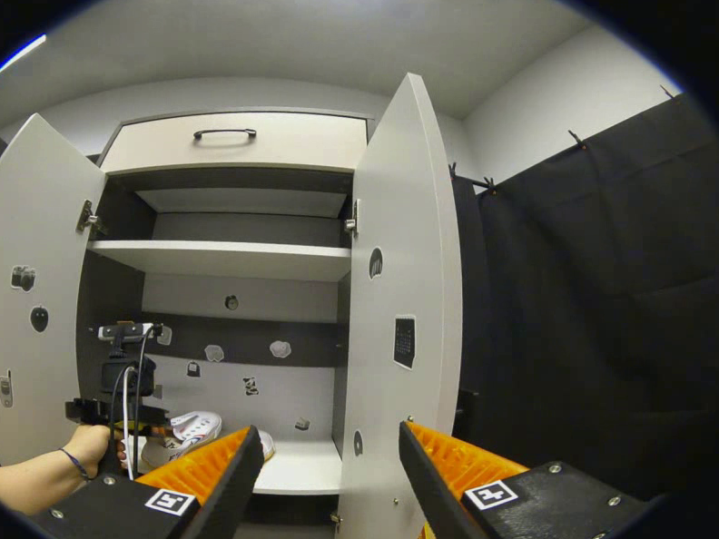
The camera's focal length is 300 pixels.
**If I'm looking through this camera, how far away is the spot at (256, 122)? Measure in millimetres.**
roughly 542mm

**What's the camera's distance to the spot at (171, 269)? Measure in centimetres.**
roughly 64.7cm

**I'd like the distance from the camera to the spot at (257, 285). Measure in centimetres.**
roughly 78.6cm

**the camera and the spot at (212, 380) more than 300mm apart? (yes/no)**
yes

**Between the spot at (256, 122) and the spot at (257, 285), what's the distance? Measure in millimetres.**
roughly 493mm

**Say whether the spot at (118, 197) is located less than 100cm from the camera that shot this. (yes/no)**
yes

